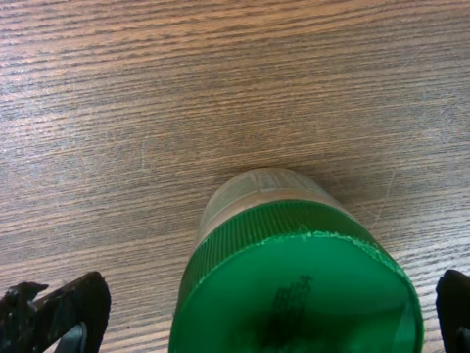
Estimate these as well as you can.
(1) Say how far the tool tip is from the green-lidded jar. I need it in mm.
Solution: 22
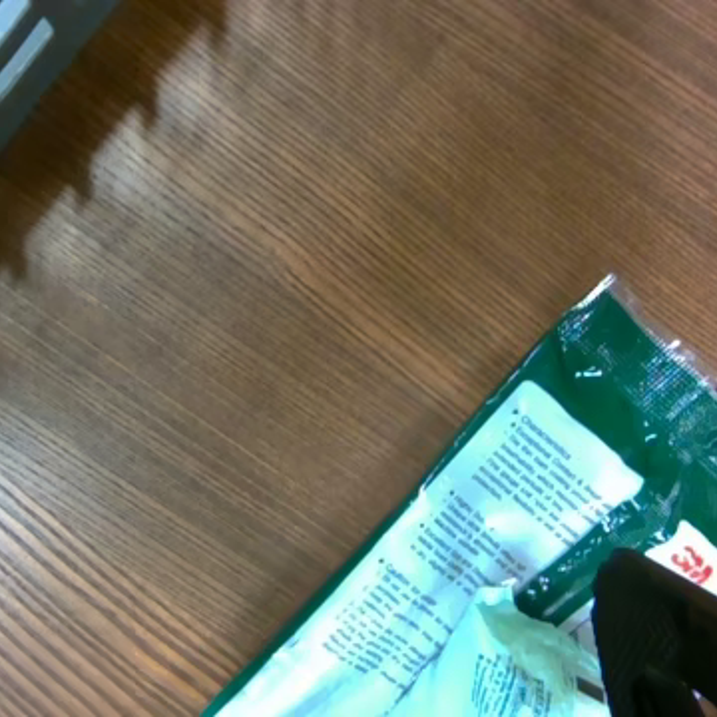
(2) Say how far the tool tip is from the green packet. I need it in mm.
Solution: 172
